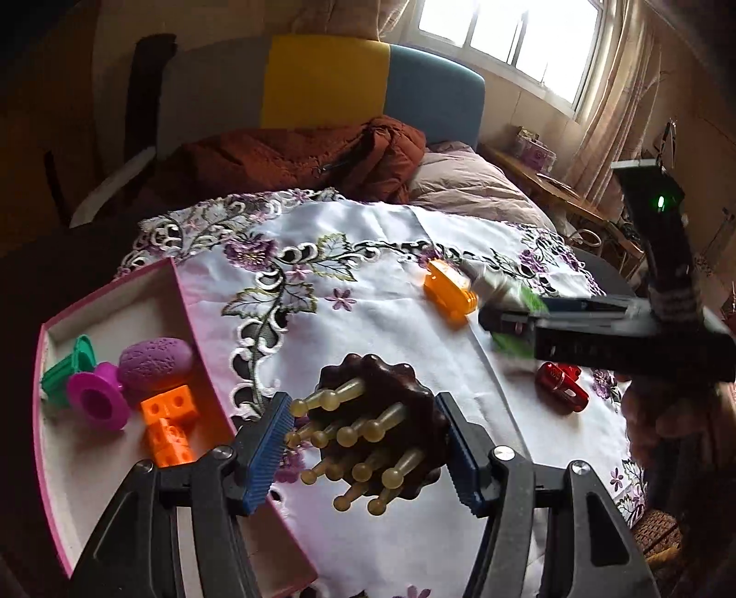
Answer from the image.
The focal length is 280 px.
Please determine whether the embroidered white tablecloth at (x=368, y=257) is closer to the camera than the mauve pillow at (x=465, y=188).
Yes.
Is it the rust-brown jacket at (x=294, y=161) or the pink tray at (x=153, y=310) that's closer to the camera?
The pink tray, it seems.
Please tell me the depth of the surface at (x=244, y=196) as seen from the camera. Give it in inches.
It's about 13.6 in away.
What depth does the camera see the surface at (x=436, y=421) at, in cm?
I'd say 8.8 cm.
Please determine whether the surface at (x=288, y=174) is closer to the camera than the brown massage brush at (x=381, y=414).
No.
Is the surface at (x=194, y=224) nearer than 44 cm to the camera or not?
Yes.
